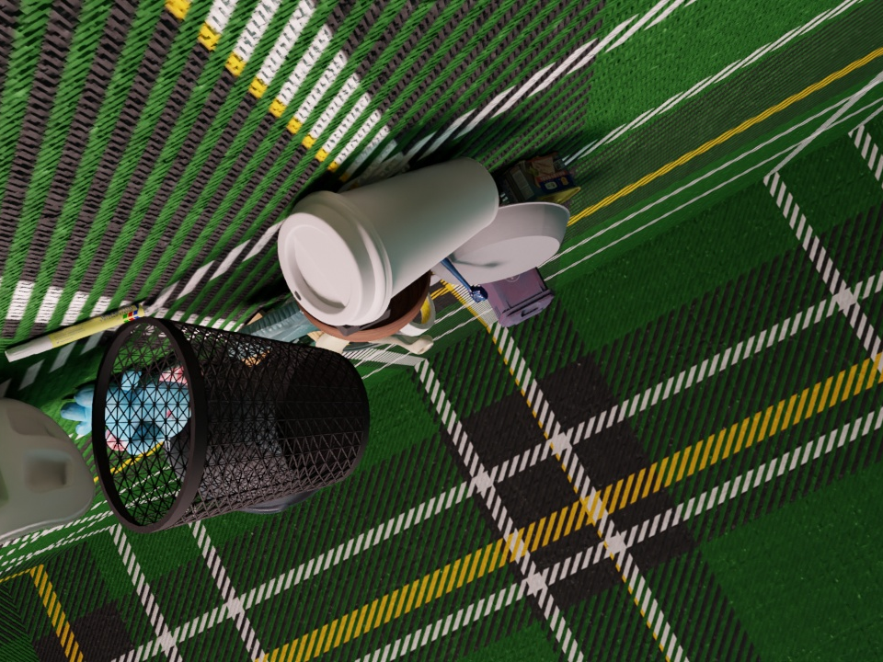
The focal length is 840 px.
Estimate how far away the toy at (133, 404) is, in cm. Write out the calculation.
Edge pixels: (60, 411), (191, 411)
Real size across the view ≈ 17.1 cm
Size in the image = 191 − 60 = 131 px
Distance from the camera = focal length × real size ÷ size in the image = 840 × 17.1 ÷ 131 = 109.6 cm
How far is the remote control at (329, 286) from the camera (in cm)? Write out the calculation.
Edge pixels: (284, 278), (393, 278)
Real size across the view ≈ 11.3 cm
Size in the image = 393 − 284 = 109 px
Distance from the camera = focal length × real size ÷ size in the image = 840 × 11.3 ÷ 109 = 87.1 cm
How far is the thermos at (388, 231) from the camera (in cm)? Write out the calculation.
Edge pixels: (277, 259), (499, 206)
Real size across the view ≈ 22.6 cm
Size in the image = √((499 − 277)² + (259 − 206)²) = 228 px
Distance from the camera = focal length × real size ÷ size in the image = 840 × 22.6 ÷ 228 = 83.3 cm
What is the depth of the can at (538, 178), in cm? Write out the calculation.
Edge pixels: (495, 178), (575, 178)
Real size across the view ≈ 10.2 cm
Size in the image = 575 − 495 = 80 px
Distance from the camera = focal length × real size ÷ size in the image = 840 × 10.2 ÷ 80 = 107.1 cm
